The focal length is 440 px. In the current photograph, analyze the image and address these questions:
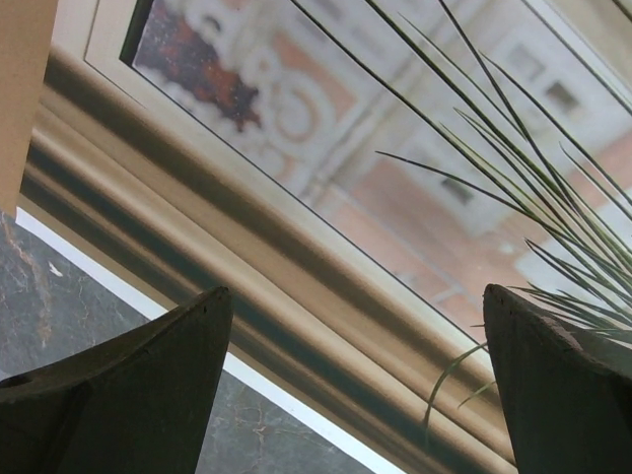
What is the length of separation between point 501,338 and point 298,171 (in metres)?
0.090

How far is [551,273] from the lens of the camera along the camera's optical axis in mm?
150

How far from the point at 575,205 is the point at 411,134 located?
5.8cm

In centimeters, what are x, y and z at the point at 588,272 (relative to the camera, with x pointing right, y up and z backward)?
(9.6, -1.3, -14.5)

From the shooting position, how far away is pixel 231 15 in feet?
0.454

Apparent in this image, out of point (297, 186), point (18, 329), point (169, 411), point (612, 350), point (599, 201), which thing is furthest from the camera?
point (18, 329)

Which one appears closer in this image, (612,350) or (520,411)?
(612,350)

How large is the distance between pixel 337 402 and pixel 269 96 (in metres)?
0.170

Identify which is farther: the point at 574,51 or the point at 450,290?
the point at 450,290

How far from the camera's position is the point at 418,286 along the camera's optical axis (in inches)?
6.89

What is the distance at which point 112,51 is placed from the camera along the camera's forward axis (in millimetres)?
162

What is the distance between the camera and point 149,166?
18.9cm

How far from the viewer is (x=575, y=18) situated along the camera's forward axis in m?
0.107

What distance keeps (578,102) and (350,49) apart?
68 mm

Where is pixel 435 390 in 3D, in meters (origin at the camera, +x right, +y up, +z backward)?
(0.059, -0.075, -0.209)

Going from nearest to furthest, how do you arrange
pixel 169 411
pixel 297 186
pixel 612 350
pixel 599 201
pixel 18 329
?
pixel 612 350
pixel 169 411
pixel 599 201
pixel 297 186
pixel 18 329

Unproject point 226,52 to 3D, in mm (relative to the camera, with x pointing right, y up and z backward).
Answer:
(-29, 60, -146)

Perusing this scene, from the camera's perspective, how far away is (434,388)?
0.209 meters

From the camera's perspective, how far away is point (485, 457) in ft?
0.747

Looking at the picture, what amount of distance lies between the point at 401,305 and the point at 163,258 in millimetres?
117

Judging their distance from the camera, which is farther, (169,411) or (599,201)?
(599,201)

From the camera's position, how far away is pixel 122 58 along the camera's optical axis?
163 millimetres

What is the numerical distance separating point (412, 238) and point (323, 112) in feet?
0.184
